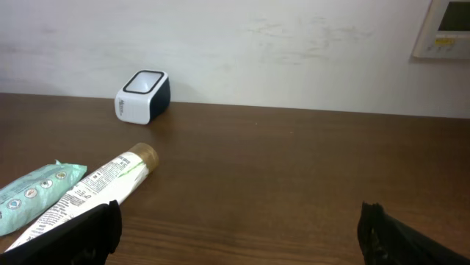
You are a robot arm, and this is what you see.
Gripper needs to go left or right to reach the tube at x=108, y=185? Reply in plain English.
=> My answer: left.
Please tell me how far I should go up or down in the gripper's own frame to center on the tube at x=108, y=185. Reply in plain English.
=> Go 0.118 m down.
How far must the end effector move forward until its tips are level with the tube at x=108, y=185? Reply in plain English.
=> That'd be 0.177 m.
